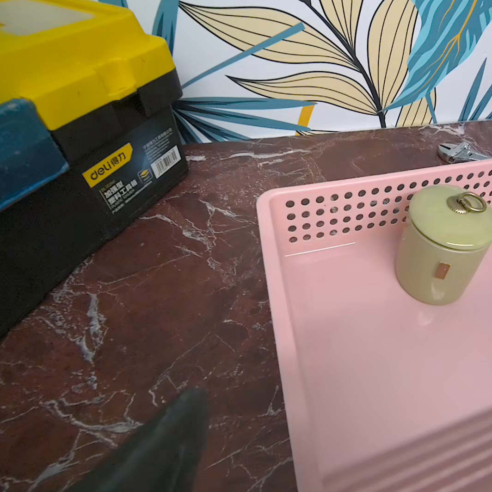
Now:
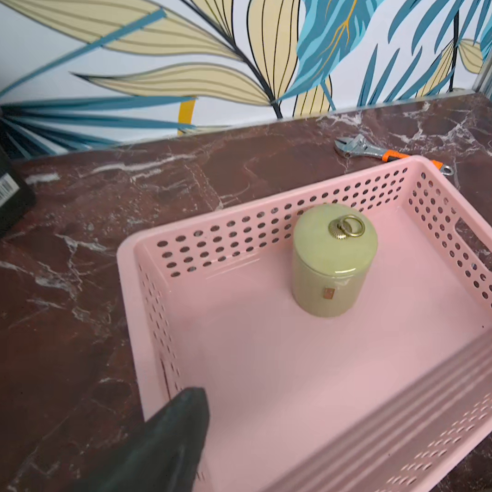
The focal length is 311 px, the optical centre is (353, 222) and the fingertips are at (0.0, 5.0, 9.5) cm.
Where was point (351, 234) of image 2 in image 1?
[472, 208]
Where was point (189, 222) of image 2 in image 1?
[315, 187]
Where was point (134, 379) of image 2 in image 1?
[251, 325]
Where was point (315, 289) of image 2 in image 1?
[425, 267]
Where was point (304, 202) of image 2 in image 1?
[416, 186]
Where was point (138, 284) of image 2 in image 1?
[273, 234]
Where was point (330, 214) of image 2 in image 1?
[447, 192]
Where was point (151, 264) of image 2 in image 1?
[278, 222]
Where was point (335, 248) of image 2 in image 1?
[454, 220]
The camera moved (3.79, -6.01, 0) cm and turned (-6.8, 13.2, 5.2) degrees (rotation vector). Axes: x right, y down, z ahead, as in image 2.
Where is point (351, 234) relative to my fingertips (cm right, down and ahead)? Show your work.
In image 1: (472, 208)
Lens distortion: small
Without the rotation = (472, 208) rotated by (6.8, -13.2, -5.2) degrees = (393, 165)
Shift in y = 165 − 234 = -69 px
Pixels from centre = 165 − 222 = -57 px
Depth = (focal length × move down − pixels from centre × move ahead) / shift = (311 × (-6.01) − (-57) × 0) / (-69) = (-1869.11 − 0) / (-69) = -1869.11 / (-69) = 27.1 cm
Right of the camera = (x − centre x) × depth / focal length = (351 − 353) × 27.1 / 311 = -0.2 cm
Down from the camera = (y − centre y) × depth / focal length = (234 − 222) × 27.1 / 311 = 1.0 cm
From the fingertips = (right, down, depth) − fingertips = (-0.2, 1.0, 27.1) − (0.0, 5.0, 9.5) = (-0.2, -4.0, 17.6) cm
Between the fingers? no
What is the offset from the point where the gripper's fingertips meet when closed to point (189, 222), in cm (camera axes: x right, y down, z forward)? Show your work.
In image 1: (315, 187)
Lens distortion: small
Without the rotation = (315, 187) rotated by (6.8, -13.2, -5.2) degrees = (232, 153)
Shift in y = 153 − 222 = -69 px
Pixels from centre = 153 − 222 = -69 px
Depth = (focal length × move down − pixels from centre × move ahead) / shift = (311 × (-6.01) − (-69) × 0) / (-69) = (-1869.11 − 0) / (-69) = -1869.11 / (-69) = 27.1 cm
Right of the camera = (x − centre x) × depth / focal length = (189 − 353) × 27.1 / 311 = -14.3 cm
Down from the camera = (y − centre y) × depth / focal length = (222 − 222) × 27.1 / 311 = 0.0 cm
From the fingertips = (right, down, depth) − fingertips = (-14.3, 0.0, 27.1) − (0.0, 5.0, 9.5) = (-14.3, -5.0, 17.6) cm
Between the fingers? no
